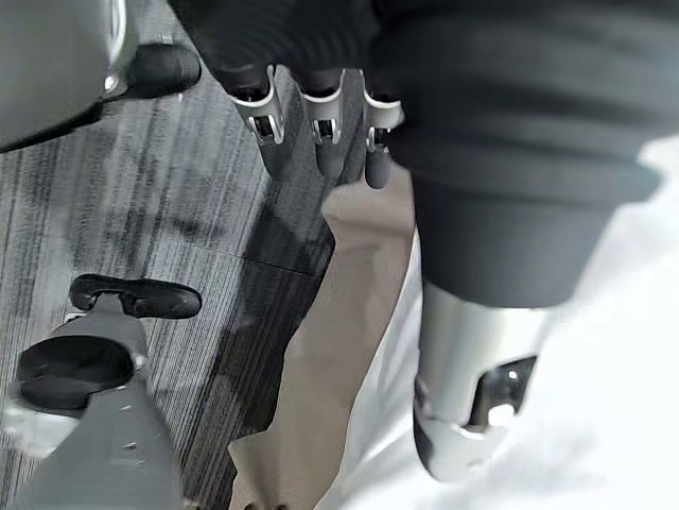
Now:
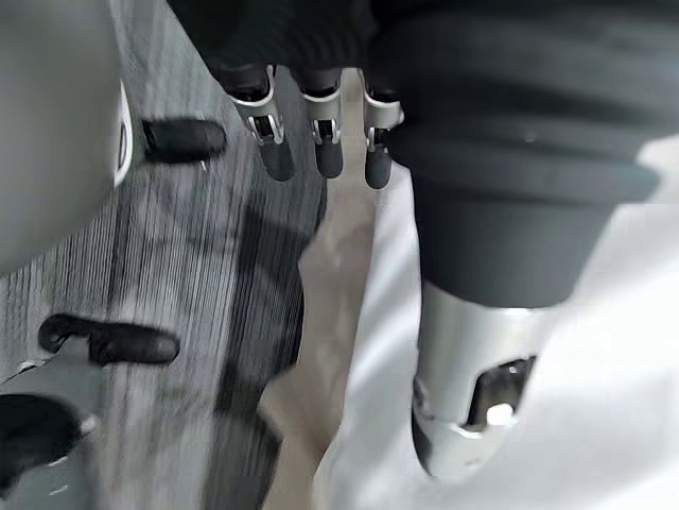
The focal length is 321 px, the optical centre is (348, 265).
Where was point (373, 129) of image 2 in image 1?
on the gripper
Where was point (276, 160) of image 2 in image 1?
on the gripper
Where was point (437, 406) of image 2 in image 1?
on the gripper
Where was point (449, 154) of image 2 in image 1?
on the gripper
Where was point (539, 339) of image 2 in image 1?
on the gripper
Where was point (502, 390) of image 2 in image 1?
on the gripper
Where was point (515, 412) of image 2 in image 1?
on the gripper
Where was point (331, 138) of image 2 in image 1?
on the gripper
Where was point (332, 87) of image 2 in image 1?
on the gripper
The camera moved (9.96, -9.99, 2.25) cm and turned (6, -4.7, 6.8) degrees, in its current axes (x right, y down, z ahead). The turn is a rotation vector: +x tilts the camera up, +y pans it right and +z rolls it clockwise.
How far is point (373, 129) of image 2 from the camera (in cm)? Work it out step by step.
In image 1: it moves with the camera, so can't triangulate
Estimated depth ≈ 14.2 cm
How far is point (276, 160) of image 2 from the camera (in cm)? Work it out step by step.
In image 1: it moves with the camera, so can't triangulate
Estimated depth ≈ 16.5 cm
